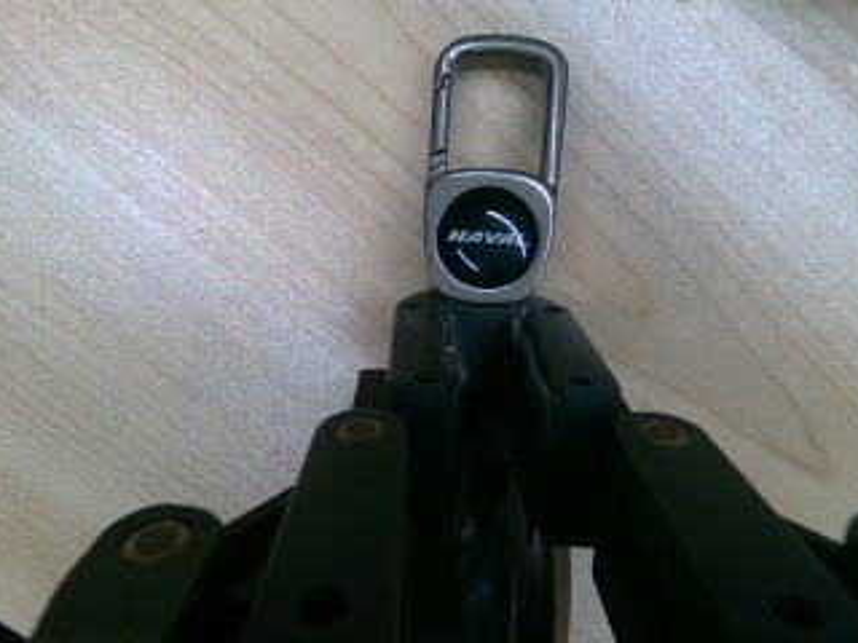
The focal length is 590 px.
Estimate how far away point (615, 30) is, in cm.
9.7
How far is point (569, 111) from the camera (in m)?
0.100
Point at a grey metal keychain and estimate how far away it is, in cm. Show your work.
Pixel: (489, 207)
Edge pixels: (484, 302), (504, 35)
Apparent size = √((504 − 484)² + (302 − 35)²) = 268 px
Physical size ≈ 3.7 cm
Distance from the camera = focal length × physical size / apparent size = 590 × 3.7 / 268 = 8.1 cm
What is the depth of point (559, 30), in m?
0.097
